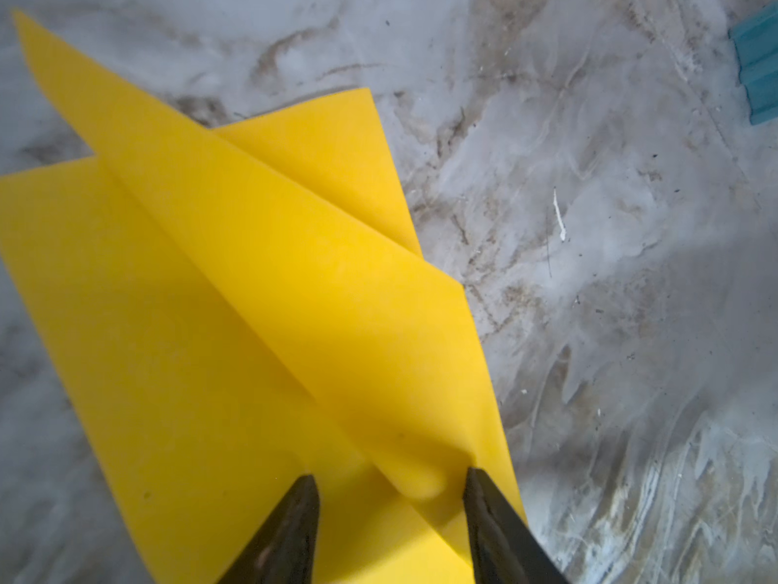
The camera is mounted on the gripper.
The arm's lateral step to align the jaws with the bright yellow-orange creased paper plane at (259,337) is 3cm left.
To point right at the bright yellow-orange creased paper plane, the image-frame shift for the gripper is up.
